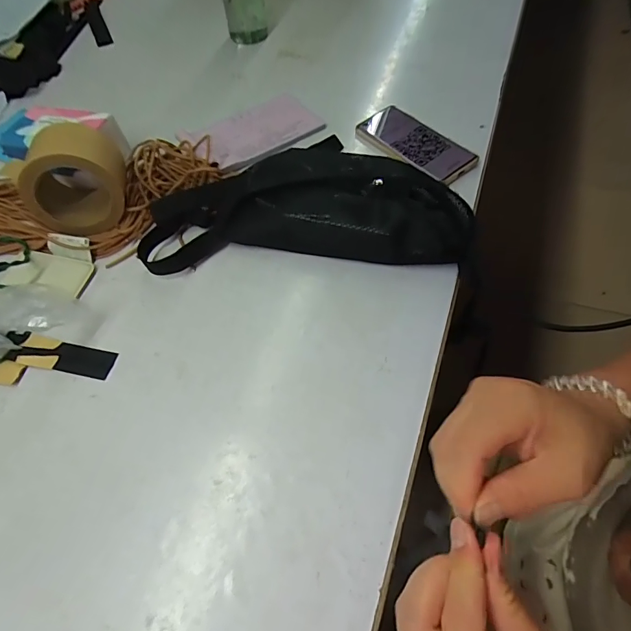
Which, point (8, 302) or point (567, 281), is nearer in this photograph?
point (8, 302)

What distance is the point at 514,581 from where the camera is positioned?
12.66 inches

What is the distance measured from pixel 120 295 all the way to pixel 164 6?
0.935m

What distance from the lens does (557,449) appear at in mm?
223

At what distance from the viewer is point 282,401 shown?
38.4cm

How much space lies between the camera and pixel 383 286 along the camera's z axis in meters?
0.445

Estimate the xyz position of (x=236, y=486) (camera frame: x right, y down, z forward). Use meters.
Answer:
(-0.068, 0.145, 0.342)

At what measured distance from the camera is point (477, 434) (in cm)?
21.8

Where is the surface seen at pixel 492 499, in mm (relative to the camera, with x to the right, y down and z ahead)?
(94, 98, 217)

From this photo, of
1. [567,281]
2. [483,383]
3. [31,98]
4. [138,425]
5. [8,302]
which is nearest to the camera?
[483,383]

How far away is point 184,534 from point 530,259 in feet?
6.440

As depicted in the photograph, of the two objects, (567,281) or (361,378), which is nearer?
(361,378)

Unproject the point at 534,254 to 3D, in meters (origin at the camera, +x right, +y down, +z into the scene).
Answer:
(1.018, -0.284, 1.885)

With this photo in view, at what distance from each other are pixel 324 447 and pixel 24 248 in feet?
1.402

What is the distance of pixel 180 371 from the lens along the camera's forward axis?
40.4 centimetres

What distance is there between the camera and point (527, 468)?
0.729 ft

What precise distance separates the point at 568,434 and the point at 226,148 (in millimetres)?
521

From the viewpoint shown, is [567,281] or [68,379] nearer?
[68,379]

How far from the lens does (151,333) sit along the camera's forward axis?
42.4cm

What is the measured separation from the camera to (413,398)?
378mm

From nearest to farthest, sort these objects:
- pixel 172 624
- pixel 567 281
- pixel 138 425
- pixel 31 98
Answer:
pixel 172 624 < pixel 138 425 < pixel 31 98 < pixel 567 281

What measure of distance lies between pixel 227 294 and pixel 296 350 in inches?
4.09

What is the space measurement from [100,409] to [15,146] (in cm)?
36.4
